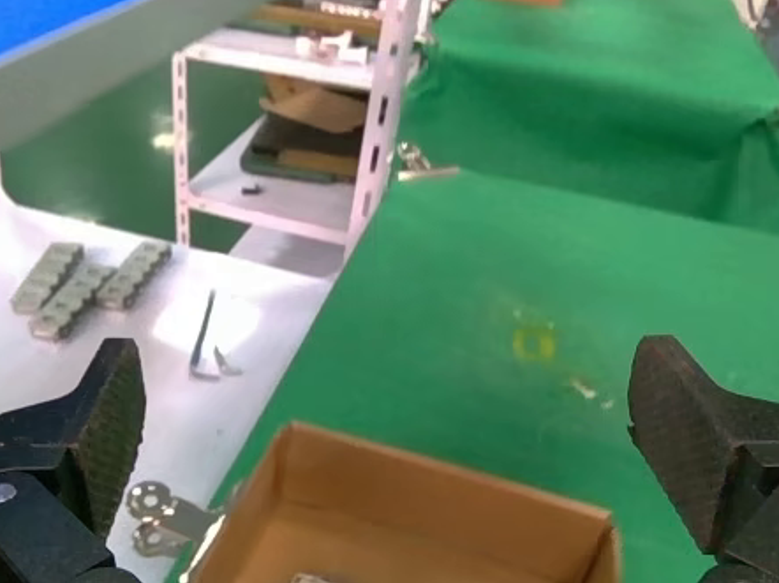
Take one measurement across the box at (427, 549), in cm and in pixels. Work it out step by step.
Physical size ≈ 20.4 cm
Opposite edges: (210, 552), (617, 548)
Size in the image = √((617 − 210)² + (552 − 548)²) = 407 px
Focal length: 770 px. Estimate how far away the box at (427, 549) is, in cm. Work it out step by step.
Depth = focal length × physical size ÷ size in the image = 770 × 20.4 ÷ 407 = 38.6 cm
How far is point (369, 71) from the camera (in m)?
1.503
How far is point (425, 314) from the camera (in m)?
0.613
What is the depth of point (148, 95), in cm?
272.7
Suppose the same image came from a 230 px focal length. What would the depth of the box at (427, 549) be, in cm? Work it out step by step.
Depth = focal length × physical size ÷ size in the image = 230 × 20.4 ÷ 407 = 11.5 cm
